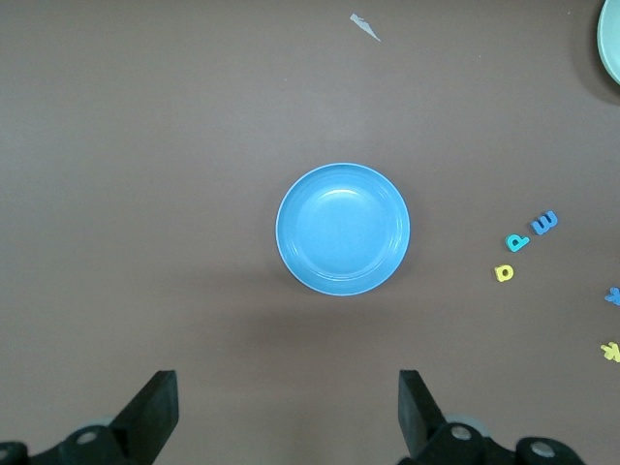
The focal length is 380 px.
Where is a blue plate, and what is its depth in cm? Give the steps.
Location: (343, 218)
Endpoints: (276, 229), (409, 229)
Apparent size = 409 − 276 = 133 px
Physical size ≈ 19.5 cm
Distance = focal length × physical size / apparent size = 380 × 19.5 / 133 = 55.7 cm
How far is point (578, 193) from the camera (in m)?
0.573
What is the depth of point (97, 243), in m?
0.576
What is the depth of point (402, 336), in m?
0.600
